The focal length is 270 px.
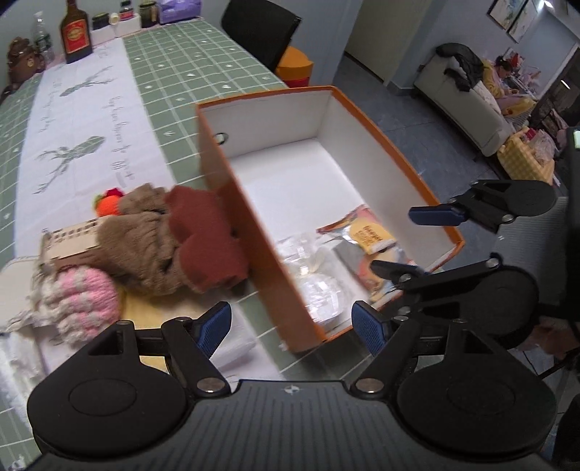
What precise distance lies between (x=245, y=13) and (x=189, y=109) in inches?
19.56

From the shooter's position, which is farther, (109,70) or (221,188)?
(109,70)

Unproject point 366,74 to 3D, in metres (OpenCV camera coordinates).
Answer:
(0.735, -1.628, 2.211)

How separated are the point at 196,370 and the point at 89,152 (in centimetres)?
47.3

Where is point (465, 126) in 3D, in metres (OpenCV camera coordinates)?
(1.544, -1.012, 1.871)

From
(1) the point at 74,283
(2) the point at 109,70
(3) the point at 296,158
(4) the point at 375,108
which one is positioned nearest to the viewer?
(1) the point at 74,283

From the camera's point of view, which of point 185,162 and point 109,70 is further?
point 109,70

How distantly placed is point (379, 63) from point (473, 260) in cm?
197.5

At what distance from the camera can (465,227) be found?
1.518 meters

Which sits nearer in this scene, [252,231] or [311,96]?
[252,231]

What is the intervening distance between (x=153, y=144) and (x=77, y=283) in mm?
269

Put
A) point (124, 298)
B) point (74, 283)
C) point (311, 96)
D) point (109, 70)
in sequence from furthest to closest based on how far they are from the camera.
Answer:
point (109, 70) > point (311, 96) > point (124, 298) > point (74, 283)

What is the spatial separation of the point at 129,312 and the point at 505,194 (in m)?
0.383

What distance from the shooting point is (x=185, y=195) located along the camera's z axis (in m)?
0.275

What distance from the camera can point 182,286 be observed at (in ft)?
0.964

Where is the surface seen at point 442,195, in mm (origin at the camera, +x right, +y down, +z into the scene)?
(1029, -309, 1618)

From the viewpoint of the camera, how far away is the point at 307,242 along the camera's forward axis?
306mm

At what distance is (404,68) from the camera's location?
191.7 centimetres

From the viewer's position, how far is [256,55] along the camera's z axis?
0.625 metres

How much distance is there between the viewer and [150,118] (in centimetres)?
41.3

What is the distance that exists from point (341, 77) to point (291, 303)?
7.837 feet

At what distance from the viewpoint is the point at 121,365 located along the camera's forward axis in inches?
2.32

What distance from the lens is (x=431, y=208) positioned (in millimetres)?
210
